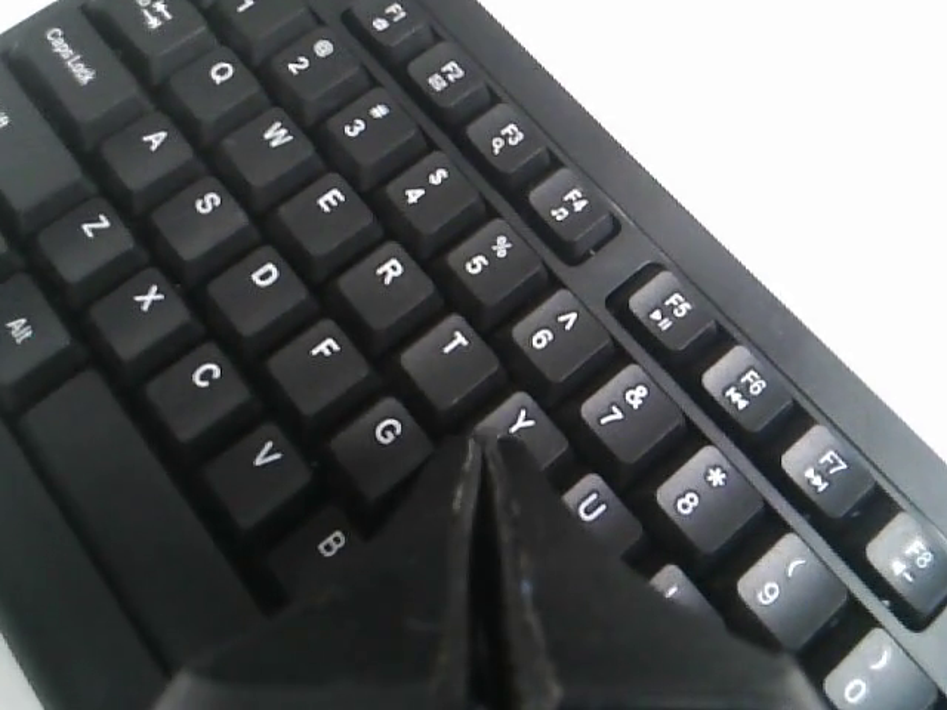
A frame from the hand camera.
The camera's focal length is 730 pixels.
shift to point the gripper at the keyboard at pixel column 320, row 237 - Left: 0.030 m, up: 0.041 m.
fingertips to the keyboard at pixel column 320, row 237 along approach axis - 0.037 m.
